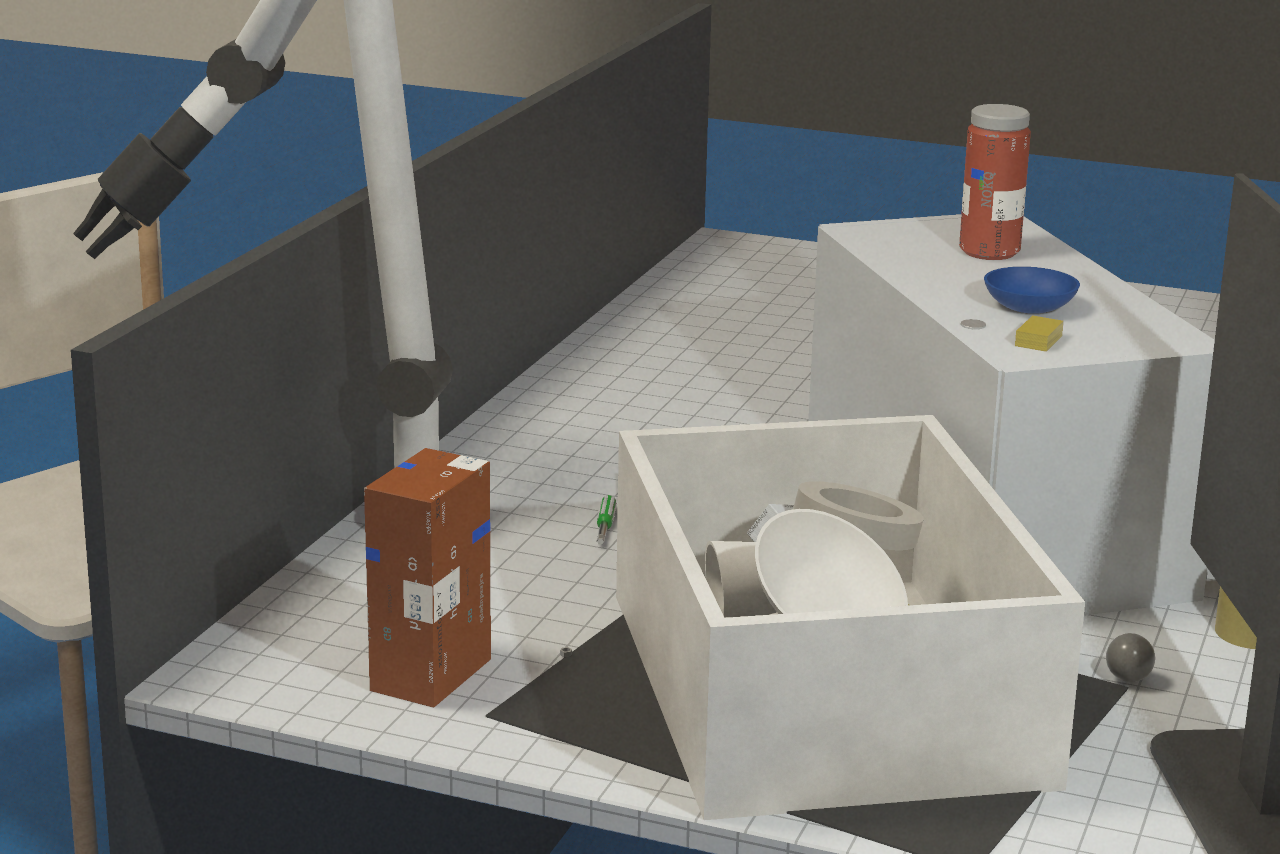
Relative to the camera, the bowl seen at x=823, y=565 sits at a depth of 1.89 metres.
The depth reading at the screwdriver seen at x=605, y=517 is 2.31 metres.
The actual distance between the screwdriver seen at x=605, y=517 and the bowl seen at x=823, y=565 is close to 0.46 metres.
